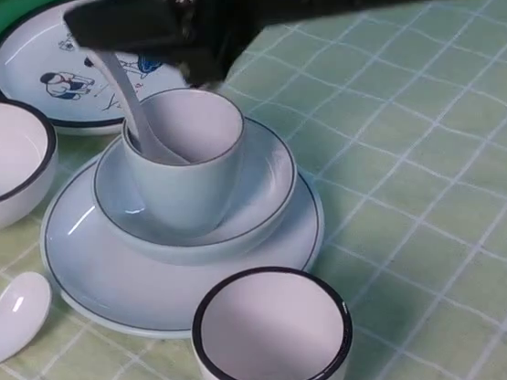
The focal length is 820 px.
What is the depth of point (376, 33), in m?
0.69
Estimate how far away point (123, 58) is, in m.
0.68
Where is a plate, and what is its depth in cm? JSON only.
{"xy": [135, 293], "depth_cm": 50.3}
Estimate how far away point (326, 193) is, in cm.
56.5
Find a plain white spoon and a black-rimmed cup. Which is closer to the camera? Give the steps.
Plain white spoon: pixel (18, 314), depth ≈ 48.8 cm
Black-rimmed cup: pixel (274, 325), depth ≈ 43.0 cm
Comparison: 43.0 < 48.8
Answer: black-rimmed cup
